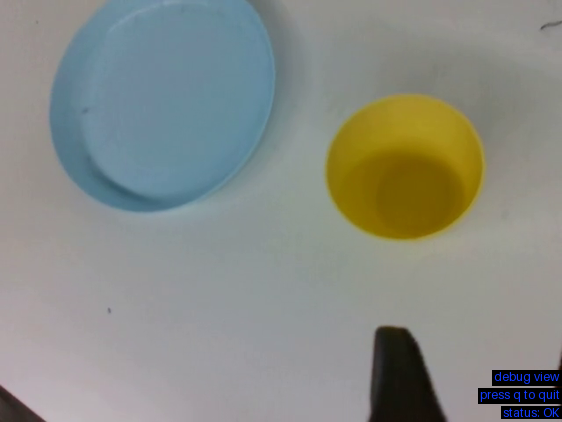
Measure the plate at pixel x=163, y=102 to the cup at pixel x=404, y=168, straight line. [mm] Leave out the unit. 197
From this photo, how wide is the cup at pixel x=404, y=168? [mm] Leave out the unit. 88
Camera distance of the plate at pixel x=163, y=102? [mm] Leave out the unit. 422
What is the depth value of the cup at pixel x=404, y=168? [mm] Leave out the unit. 354
